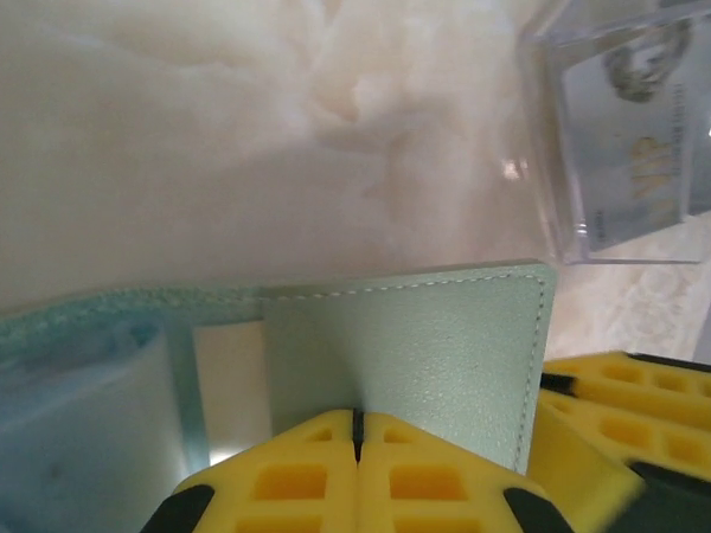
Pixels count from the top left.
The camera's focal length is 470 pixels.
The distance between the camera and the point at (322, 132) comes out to 9.8 cm.
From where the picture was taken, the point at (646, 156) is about 16.0 cm away.
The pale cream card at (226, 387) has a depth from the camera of 9.2 cm.
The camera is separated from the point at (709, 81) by 14.1 cm.
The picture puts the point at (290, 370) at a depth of 9.0 cm.
